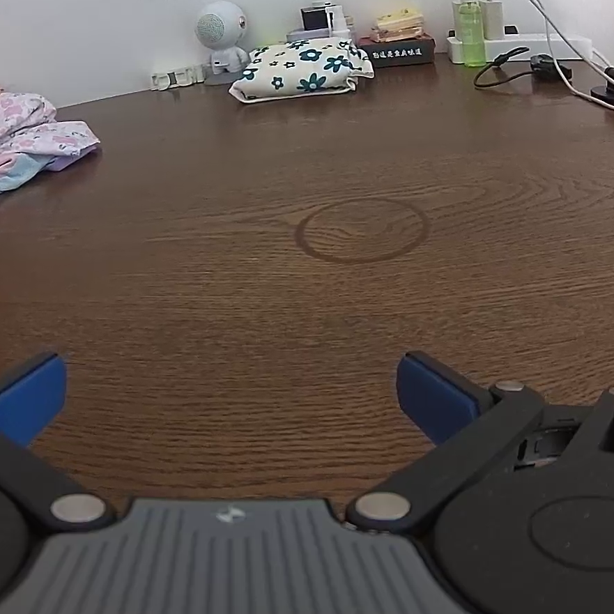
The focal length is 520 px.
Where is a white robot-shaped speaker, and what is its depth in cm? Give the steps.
Location: (223, 20)
Edge pixels: (198, 38), (242, 36)
Size in the image = sqrt((242 - 198)^2 + (38 - 36)^2) = 44 px
Physical size ≈ 6.9 cm
Depth = focal length * physical size / size in the image = 520 * 6.9 / 44 = 81.5 cm
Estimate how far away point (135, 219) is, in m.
0.370
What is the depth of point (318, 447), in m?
0.165
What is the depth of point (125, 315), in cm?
26.1
